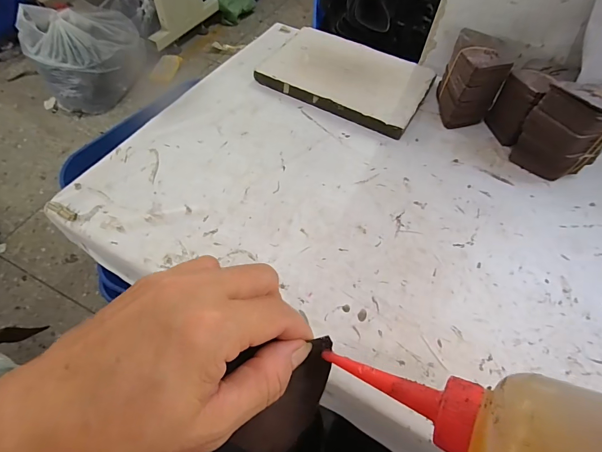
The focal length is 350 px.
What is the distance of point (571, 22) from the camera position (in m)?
0.560

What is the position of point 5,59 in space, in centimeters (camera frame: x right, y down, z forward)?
(-146.4, -82.3, 171.5)

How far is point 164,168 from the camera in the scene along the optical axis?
1.737ft

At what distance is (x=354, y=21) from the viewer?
123.6 centimetres

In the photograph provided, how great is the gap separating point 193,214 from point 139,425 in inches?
15.13

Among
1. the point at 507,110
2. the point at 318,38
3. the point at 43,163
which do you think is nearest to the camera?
the point at 507,110

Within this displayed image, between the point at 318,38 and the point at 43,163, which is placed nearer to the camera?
the point at 318,38

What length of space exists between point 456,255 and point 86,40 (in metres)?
1.676

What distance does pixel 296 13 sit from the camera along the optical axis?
203.5 cm

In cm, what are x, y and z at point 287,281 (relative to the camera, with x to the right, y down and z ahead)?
(-1.7, 7.0, 43.6)

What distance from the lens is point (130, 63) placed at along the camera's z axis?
1.589 meters

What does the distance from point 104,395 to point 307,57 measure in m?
0.677

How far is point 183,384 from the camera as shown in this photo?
0.127 metres

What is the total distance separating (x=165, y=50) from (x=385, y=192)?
1694 millimetres

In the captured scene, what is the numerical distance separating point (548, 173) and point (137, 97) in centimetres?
170.7

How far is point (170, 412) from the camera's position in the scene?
0.126 m

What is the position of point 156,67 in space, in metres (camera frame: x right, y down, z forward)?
(-0.704, -0.773, 1.688)

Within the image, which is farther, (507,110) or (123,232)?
(507,110)

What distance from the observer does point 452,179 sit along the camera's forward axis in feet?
1.805

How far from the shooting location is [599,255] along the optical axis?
48.3cm

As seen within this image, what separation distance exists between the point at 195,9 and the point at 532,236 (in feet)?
6.446

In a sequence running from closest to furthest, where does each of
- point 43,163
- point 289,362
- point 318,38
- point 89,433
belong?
point 89,433 → point 289,362 → point 318,38 → point 43,163

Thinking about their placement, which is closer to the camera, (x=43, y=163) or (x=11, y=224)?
(x=11, y=224)
